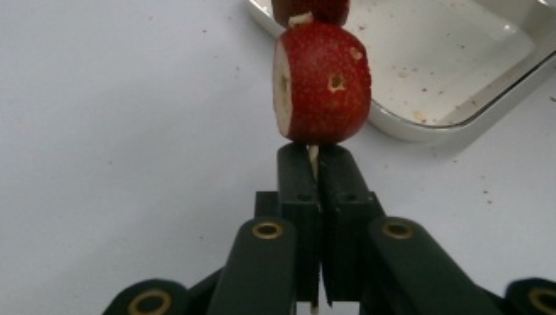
### Find the depth of the spot at <197, 56>.
19.1 cm.

### What's the distance to the spot at <17, 151> from the camera position?
15.0 cm, roughly.

### Relative to the camera, is the spot at <411, 153> farther off than the spot at <190, 281>? (yes/no)
Yes.

### Find the depth of the spot at <168, 231>.
13.7 cm.

### Between the spot at <197, 56> and the spot at <411, 153>, what's the distance?
~11.7 cm

### Checking: how far is the spot at <355, 146> from my camera right now?
Looks like 16.7 cm.

